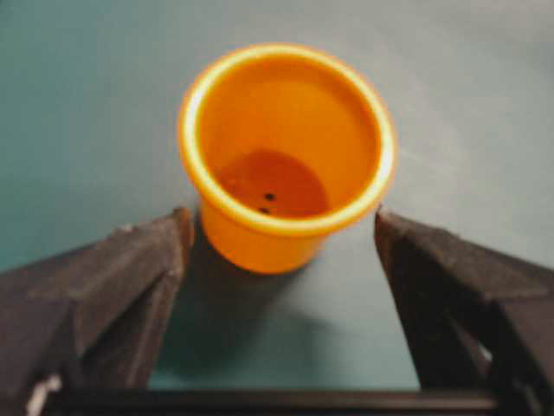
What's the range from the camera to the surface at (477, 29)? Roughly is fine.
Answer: Approximately 252 mm.
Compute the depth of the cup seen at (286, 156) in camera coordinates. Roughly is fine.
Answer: 193 mm from the camera.
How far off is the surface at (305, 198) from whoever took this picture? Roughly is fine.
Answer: Approximately 193 mm.
